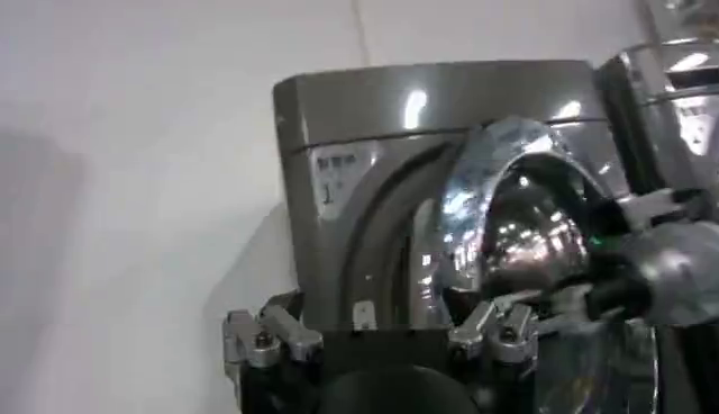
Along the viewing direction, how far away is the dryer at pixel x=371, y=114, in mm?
I'd estimate 676 mm.
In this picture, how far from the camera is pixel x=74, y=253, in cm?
145.9 cm from the camera.
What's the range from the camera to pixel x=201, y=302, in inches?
Somewhere near 58.1 in.
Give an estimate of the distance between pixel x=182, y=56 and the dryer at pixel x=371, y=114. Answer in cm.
Just about 149.7 cm.
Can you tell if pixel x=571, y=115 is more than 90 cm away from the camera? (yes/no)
no
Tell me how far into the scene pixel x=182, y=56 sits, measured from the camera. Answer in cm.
It's 175.7 cm away.
